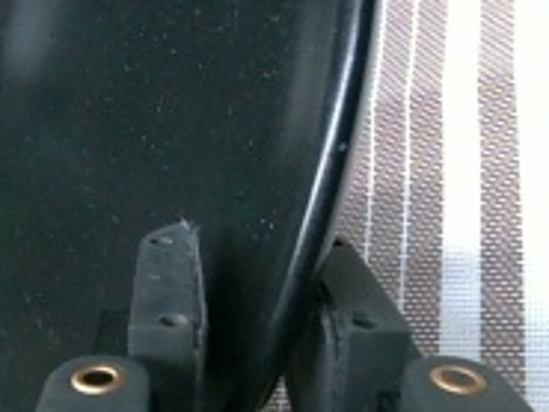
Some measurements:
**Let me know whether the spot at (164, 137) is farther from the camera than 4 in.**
Yep.

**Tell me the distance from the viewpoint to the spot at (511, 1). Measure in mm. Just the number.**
239

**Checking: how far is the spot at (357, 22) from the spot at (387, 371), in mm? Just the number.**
41

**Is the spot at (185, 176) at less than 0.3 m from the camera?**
Yep.

